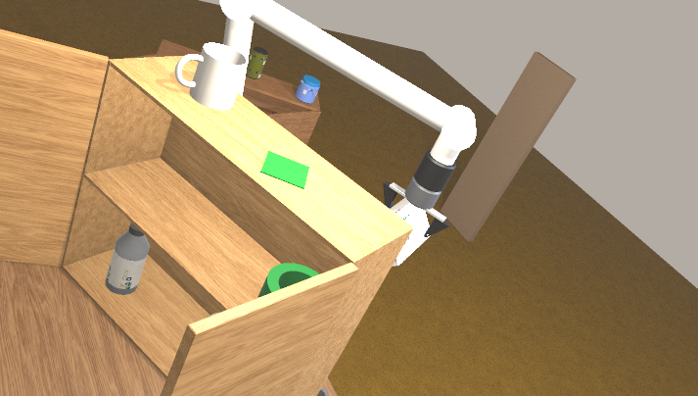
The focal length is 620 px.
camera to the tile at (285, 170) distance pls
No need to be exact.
about 92 centimeters
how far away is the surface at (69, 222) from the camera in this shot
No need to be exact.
about 113 centimeters
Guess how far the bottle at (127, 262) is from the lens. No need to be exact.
about 115 centimeters
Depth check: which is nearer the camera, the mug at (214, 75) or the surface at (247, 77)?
the mug at (214, 75)
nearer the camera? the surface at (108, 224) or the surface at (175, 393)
the surface at (175, 393)
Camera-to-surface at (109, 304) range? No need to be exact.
about 116 centimeters
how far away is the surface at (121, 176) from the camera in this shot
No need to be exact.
about 112 centimeters
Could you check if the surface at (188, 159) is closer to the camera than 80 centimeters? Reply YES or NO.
NO
